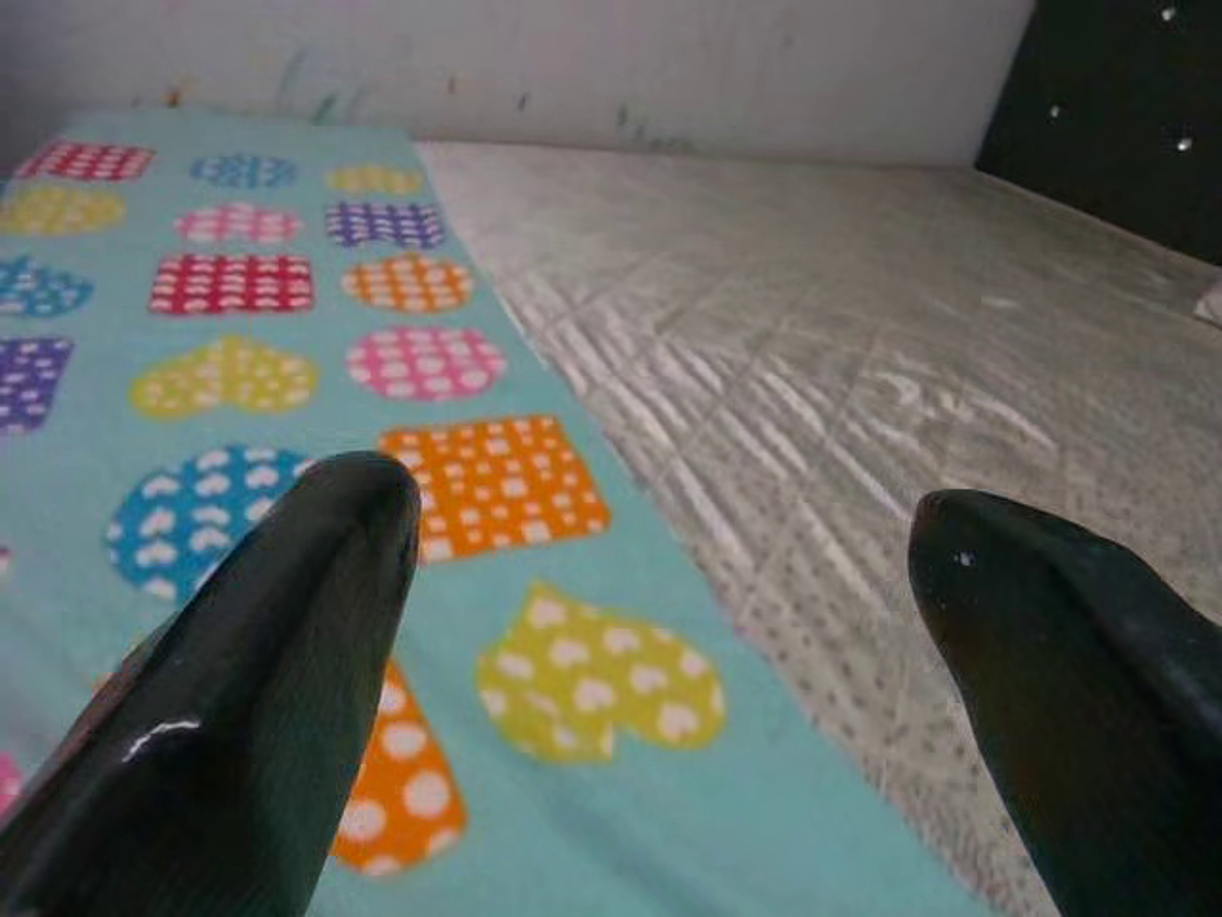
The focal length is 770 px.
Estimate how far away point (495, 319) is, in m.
0.713
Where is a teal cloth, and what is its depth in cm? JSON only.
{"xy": [760, 822], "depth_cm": 33.6}
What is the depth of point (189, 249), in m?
0.739
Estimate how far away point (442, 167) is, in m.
1.099
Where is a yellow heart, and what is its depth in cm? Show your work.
Location: (579, 673)
Edges: (488, 650), (715, 735)
Span in pixels = √((715 − 488)² + (735 − 650)²) = 242 px
Actual span ≈ 12.1 cm
Distance = focal length × actual span / span in pixels = 770 × 12.1 / 242 = 38.5 cm
